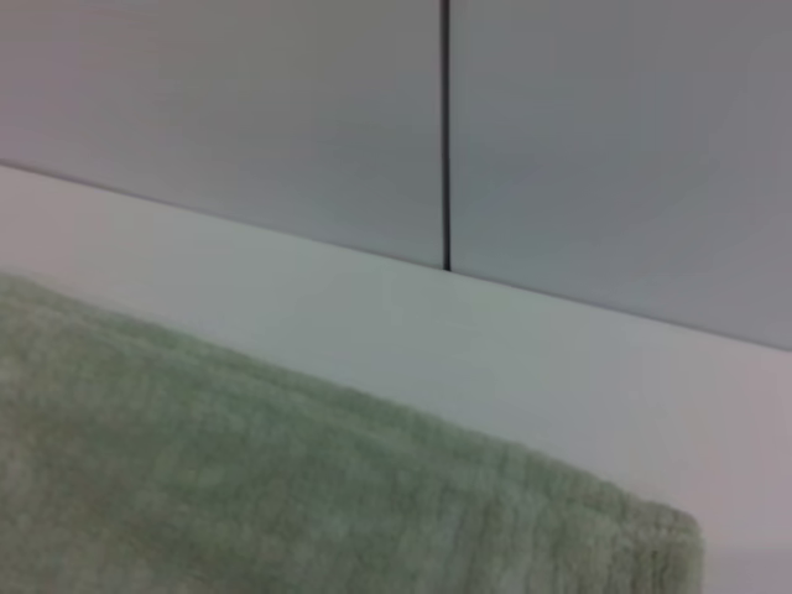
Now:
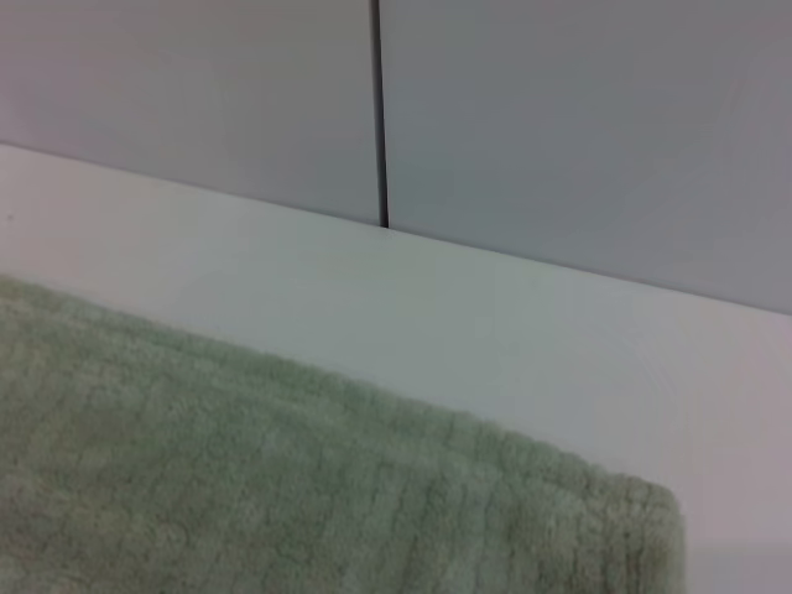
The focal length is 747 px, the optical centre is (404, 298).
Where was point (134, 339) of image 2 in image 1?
[236, 374]
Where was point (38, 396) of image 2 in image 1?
[161, 422]
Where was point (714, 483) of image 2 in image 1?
[735, 511]
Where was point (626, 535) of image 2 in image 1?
[654, 554]
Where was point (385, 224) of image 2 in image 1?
[447, 267]
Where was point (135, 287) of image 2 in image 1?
[234, 326]
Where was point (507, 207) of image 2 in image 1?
[556, 259]
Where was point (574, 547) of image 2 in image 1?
[609, 564]
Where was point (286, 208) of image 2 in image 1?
[360, 252]
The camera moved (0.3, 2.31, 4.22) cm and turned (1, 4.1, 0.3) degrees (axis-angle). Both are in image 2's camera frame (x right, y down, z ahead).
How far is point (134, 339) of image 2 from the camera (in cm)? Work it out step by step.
In image 1: (236, 374)
Lens distortion: small
Corrected for the turn = (236, 374) rotated by (-1, -4.1, -0.3) degrees = (179, 390)
Parallax in y = 390 - 339 = 51 px
Pixels from centre = 390 - 298 = 92 px
Depth = (focal length · move down - pixels from centre · move ahead) / parallax = (747 · 2.31 - 92 · 4.22) / 51 = (1725.57 - 388.24) / 51 = 1337.33 / 51 = 26.2 cm
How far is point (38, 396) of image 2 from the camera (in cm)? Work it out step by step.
In image 1: (161, 422)
Lens distortion: small
Corrected for the turn = (161, 422) rotated by (-1, -4.1, -0.3) degrees = (100, 440)
Parallax in x = 100 - 38 = 62 px
Pixels from centre = 100 - 404 = -304 px
Depth = (focal length · move right - pixels from centre · move ahead) / parallax = (747 · 0.3 - (-304) · 4.22) / 62 = (224.1 - (-1282.88)) / 62 = 1506.98 / 62 = 24.3 cm
